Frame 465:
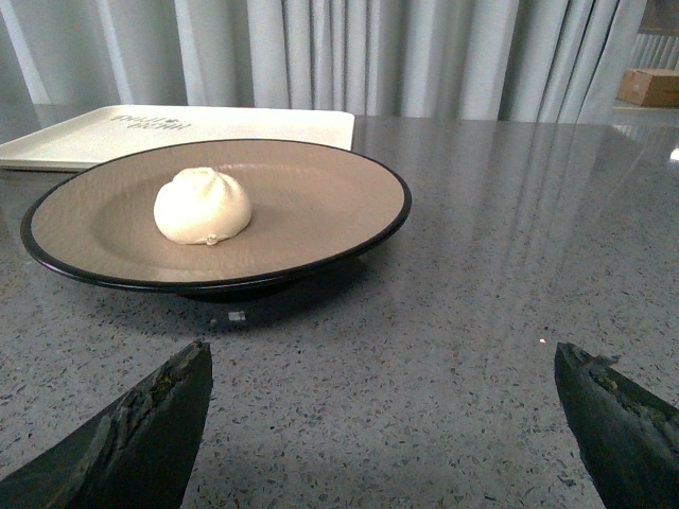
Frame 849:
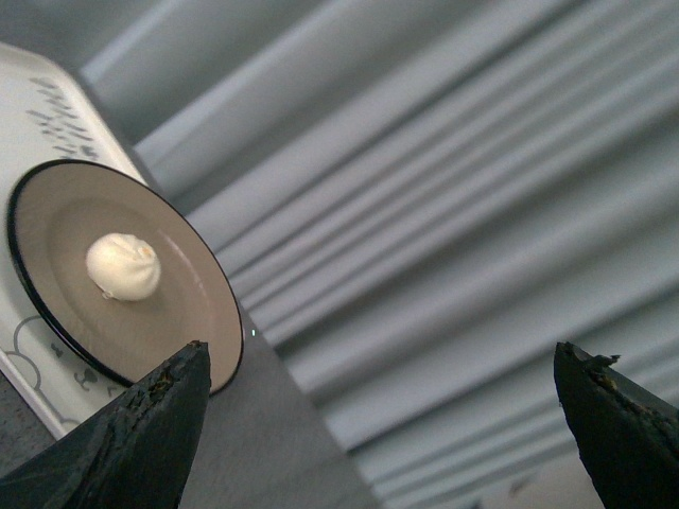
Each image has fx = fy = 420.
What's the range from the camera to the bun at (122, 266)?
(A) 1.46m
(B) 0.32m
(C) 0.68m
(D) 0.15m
B
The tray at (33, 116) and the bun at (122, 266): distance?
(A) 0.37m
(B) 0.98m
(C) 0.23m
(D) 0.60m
C
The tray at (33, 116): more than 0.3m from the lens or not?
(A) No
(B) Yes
B
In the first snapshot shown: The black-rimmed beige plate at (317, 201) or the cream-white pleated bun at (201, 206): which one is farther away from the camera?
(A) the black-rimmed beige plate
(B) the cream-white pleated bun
A
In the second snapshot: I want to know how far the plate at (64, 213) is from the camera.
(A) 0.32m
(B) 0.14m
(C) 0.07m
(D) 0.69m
A
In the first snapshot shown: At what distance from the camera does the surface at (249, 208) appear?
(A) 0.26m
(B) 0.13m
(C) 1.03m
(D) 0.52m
A
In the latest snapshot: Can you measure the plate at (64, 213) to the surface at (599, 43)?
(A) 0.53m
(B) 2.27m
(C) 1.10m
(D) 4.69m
A
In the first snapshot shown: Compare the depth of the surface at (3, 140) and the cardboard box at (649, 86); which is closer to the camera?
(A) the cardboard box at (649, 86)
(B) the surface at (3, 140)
B
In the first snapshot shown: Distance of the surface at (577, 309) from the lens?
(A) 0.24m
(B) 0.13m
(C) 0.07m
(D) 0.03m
A
